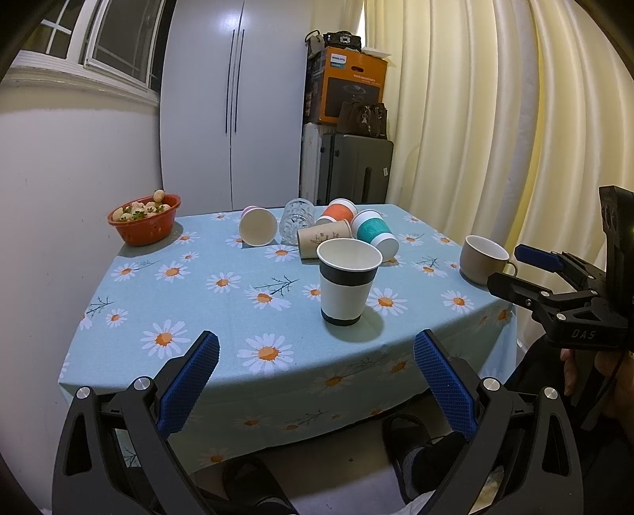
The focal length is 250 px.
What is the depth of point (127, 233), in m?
0.391
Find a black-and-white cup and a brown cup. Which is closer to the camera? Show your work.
Black-and-white cup: at (342, 292), depth ≈ 26.8 cm
Brown cup: at (309, 238), depth ≈ 40.9 cm
Compare the depths: 26.8 < 40.9
Closer: black-and-white cup
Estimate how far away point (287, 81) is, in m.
1.345
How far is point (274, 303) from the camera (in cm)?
33.0
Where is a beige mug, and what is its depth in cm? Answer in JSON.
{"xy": [483, 258], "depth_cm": 36.6}
